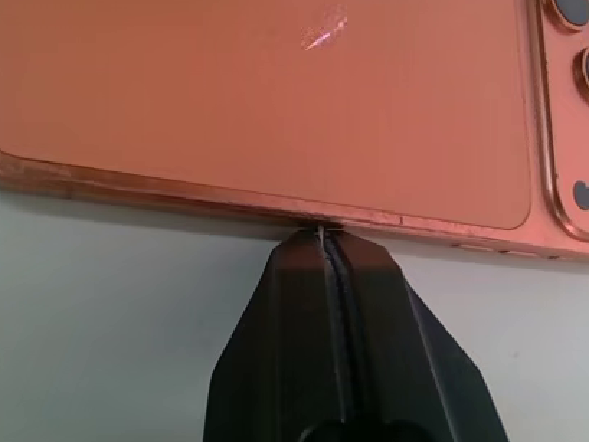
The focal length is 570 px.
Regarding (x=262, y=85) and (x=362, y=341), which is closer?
(x=362, y=341)

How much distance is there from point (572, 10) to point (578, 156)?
0.037 m

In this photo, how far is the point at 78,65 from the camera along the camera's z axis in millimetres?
80

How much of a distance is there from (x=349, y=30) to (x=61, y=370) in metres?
0.076

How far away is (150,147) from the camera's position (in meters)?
0.082

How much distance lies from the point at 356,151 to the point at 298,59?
0.019 metres

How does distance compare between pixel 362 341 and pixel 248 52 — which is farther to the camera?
pixel 248 52

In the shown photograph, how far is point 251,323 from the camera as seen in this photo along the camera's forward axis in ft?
0.226

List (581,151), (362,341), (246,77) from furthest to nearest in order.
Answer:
(581,151) → (246,77) → (362,341)

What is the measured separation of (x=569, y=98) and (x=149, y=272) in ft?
0.350

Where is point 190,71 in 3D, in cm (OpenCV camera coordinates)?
(-1.6, -2.4, 8.8)

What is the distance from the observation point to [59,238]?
0.084m

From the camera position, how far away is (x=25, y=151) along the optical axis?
0.251 ft

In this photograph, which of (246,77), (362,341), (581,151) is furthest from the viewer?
(581,151)

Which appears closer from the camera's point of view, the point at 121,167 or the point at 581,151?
the point at 121,167

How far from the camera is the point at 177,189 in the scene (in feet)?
0.273

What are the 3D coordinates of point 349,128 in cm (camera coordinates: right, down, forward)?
(1.0, -1.6, 10.1)

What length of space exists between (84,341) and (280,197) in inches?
1.47

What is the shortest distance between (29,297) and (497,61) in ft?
0.345

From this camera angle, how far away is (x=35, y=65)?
0.077m

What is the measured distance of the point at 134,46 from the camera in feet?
0.277

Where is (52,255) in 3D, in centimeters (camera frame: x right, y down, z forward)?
(-3.6, 0.5, 8.4)

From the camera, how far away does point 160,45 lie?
8.6 cm
